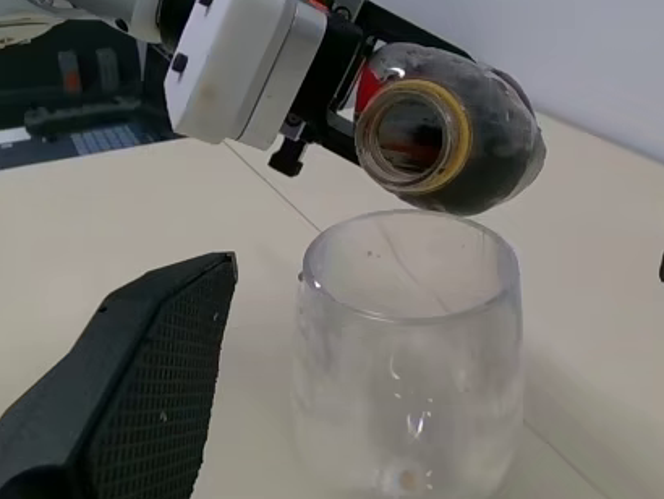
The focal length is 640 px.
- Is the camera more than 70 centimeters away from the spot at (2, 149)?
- yes
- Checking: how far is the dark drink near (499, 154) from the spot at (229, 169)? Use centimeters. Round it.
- 52 centimeters
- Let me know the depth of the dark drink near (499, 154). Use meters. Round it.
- 0.17 meters
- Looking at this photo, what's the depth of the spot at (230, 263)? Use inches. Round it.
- 4 inches
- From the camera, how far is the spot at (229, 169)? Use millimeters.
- 671 millimeters
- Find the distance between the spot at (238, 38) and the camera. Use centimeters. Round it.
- 18 centimeters
